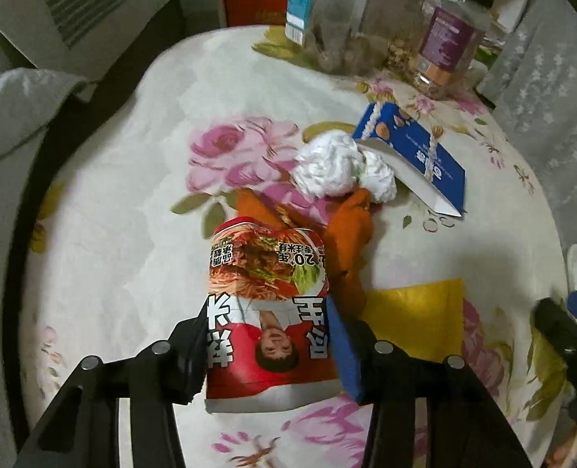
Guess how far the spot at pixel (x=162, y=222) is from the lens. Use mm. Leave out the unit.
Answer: 161
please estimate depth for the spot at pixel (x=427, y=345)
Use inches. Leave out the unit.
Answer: 5.3
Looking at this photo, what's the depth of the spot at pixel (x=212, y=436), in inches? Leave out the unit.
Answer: 4.5
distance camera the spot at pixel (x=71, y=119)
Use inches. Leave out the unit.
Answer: 8.2
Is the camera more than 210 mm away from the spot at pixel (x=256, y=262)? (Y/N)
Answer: N
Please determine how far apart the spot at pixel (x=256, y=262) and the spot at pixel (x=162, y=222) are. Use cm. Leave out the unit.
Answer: 9.4
